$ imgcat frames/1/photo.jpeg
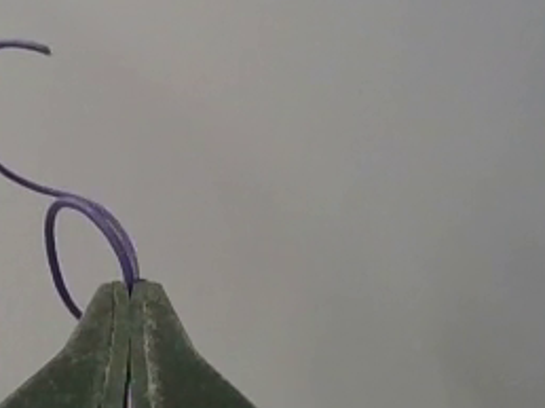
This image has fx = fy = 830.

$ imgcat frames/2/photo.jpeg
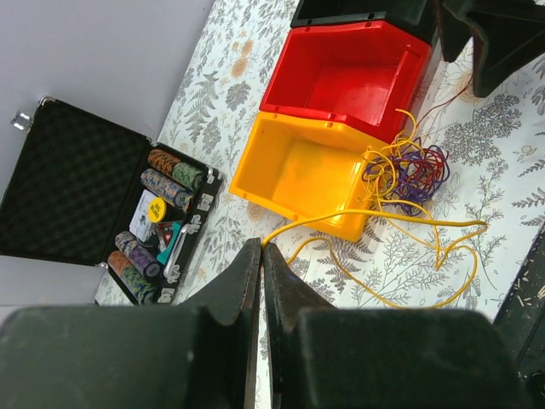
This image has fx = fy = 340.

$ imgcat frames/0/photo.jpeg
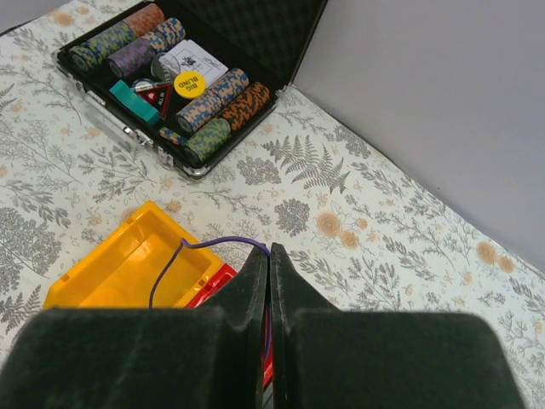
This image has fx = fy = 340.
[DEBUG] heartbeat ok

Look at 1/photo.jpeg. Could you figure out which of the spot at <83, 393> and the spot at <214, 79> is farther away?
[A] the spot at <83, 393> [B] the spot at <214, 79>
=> [B]
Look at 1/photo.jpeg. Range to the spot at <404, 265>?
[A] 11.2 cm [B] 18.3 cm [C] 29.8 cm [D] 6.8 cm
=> [C]
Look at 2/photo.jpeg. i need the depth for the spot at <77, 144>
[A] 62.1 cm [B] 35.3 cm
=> [A]
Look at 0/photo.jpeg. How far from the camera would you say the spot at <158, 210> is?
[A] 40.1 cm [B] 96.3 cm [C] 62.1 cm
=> [A]
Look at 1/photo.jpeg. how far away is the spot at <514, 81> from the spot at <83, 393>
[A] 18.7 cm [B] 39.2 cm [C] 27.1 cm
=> [A]
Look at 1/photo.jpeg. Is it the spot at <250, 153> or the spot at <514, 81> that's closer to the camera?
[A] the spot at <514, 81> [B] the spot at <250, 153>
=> [A]
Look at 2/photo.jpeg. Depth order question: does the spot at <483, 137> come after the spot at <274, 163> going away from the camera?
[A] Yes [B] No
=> [B]
